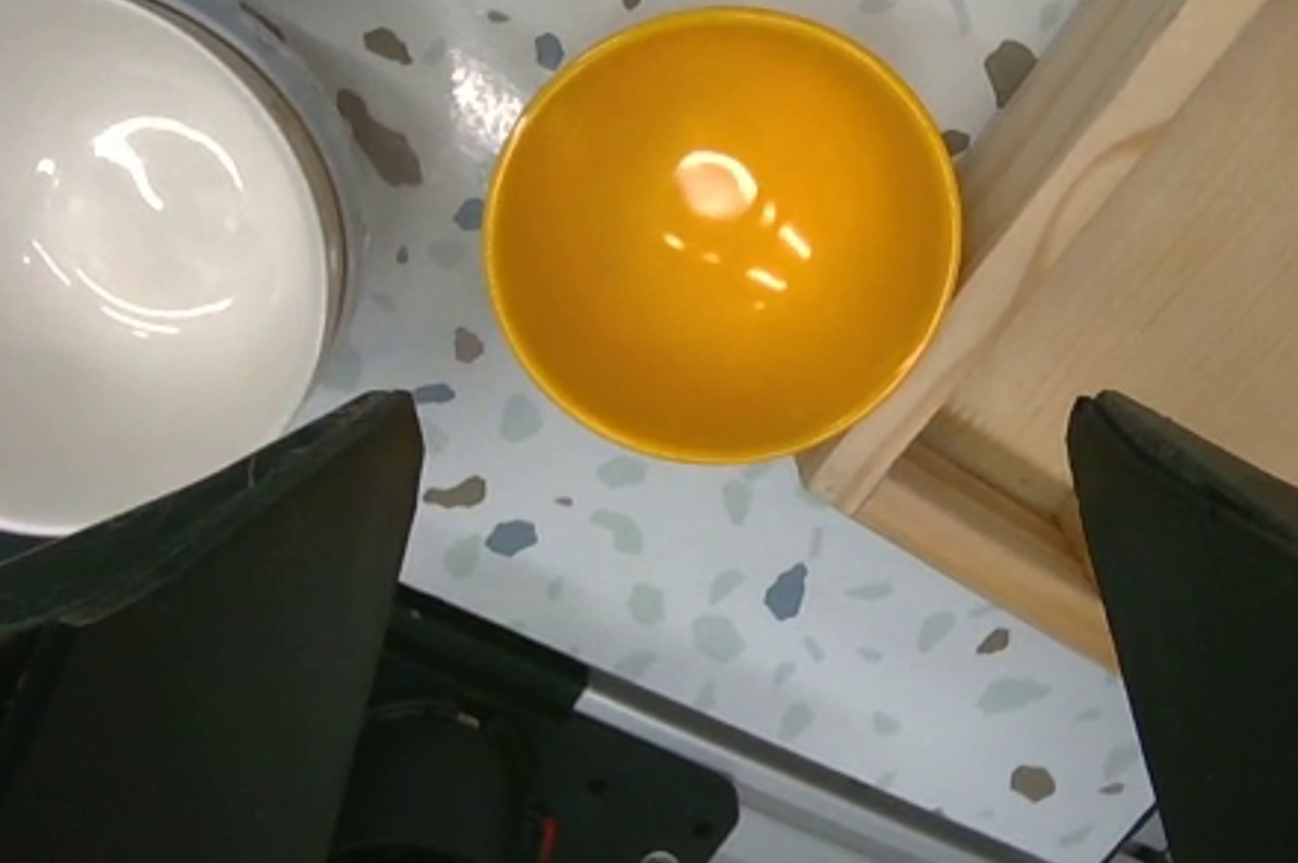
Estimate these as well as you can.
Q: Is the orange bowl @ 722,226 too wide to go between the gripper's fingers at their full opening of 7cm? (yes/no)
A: yes
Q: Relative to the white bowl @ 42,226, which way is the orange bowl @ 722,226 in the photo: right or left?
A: right
